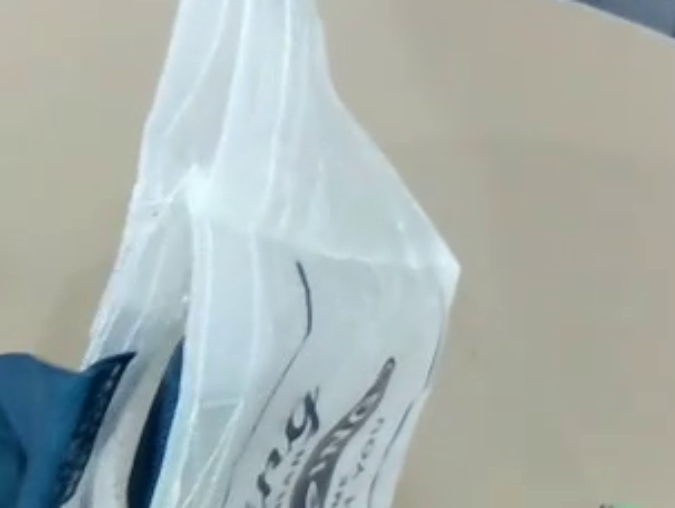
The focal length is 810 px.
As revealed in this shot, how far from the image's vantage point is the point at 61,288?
420mm

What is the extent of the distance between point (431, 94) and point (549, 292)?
12.7 centimetres

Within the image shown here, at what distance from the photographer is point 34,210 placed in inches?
16.52

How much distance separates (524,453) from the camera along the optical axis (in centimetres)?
44.0

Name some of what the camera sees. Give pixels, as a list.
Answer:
- bag (277,386)

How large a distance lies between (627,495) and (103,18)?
40.6 centimetres

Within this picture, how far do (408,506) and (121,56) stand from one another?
29.6 centimetres

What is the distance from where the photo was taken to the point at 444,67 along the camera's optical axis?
0.44m

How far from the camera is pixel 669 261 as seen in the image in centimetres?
44.8

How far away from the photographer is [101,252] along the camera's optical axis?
423 millimetres

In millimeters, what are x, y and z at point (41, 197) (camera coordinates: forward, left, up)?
(420, 160, 34)

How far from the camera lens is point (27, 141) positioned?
0.42 m

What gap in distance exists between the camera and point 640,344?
446 millimetres

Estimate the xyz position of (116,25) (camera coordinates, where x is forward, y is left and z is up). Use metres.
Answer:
(0.425, 0.119, 0.129)

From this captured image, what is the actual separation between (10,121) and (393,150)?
0.21m
